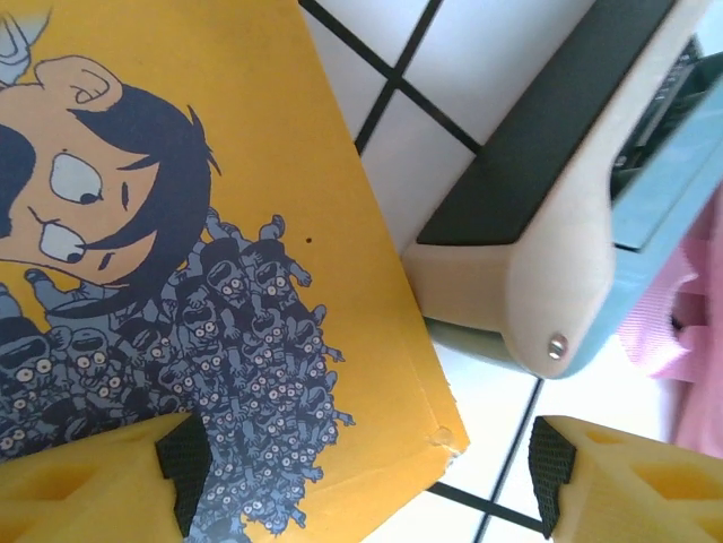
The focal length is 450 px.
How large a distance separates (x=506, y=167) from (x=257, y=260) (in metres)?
0.07

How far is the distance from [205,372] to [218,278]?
0.066 feet

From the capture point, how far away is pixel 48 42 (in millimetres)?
80

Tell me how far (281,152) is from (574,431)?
3.26 inches

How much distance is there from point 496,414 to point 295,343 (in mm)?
82

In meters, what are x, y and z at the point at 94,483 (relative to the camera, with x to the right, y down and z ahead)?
(-0.039, 0.030, 0.064)

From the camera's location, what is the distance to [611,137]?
10.8cm

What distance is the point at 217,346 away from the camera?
0.10m

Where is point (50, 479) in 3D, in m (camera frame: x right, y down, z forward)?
(-0.049, 0.032, 0.070)

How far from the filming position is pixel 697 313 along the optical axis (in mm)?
198

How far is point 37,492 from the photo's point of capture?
0.07 m

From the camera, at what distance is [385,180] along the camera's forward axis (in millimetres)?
127

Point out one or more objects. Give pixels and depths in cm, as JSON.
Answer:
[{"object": "yellow comic book", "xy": [272, 136], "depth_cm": 10.0}]

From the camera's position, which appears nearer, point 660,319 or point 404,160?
point 404,160

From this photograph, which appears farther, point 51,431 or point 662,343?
point 662,343

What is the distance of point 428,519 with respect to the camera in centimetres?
13.9

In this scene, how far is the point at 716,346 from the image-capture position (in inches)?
7.47
